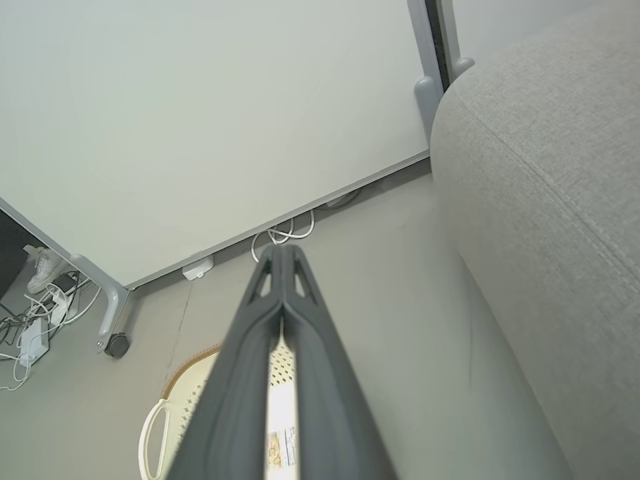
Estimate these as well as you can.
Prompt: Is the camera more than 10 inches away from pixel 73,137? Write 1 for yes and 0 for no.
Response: 1

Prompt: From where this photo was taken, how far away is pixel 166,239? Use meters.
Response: 0.809

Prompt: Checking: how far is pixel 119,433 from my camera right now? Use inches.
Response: 25.6

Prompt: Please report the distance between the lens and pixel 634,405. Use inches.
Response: 7.1

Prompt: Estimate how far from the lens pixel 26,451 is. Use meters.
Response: 0.712

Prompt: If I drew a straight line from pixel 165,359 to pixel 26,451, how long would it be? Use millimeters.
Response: 444

